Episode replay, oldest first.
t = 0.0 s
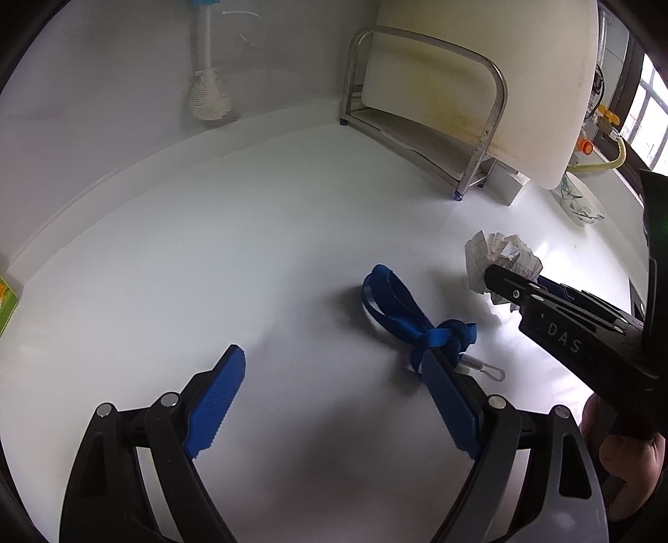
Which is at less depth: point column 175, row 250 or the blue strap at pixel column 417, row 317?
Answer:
blue strap at pixel column 417, row 317
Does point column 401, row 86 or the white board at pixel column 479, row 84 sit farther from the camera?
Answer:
point column 401, row 86
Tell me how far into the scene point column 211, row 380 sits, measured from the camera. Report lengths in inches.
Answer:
3.3
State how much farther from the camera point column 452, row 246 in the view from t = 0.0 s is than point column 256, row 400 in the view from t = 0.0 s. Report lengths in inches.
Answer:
3.4
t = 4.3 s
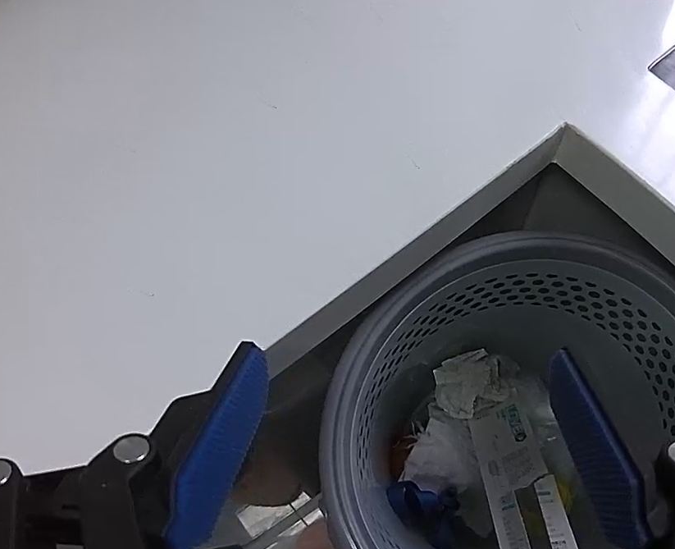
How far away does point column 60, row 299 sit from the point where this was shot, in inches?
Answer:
9.6
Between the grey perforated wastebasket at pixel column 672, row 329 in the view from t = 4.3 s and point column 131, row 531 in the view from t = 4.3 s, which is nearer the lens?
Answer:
point column 131, row 531 in the view from t = 4.3 s
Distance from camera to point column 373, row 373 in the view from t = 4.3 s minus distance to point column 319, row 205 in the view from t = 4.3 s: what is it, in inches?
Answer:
2.1
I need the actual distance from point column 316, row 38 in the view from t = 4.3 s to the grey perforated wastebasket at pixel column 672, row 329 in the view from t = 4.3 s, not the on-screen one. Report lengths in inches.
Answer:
12.4
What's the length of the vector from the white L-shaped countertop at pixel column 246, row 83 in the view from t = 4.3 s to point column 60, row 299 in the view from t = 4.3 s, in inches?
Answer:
6.8
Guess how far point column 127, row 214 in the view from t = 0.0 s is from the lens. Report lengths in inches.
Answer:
8.1
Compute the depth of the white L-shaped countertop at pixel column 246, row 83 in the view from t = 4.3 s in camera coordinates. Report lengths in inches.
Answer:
11.8
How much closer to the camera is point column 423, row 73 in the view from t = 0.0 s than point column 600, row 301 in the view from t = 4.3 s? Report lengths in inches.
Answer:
4.7
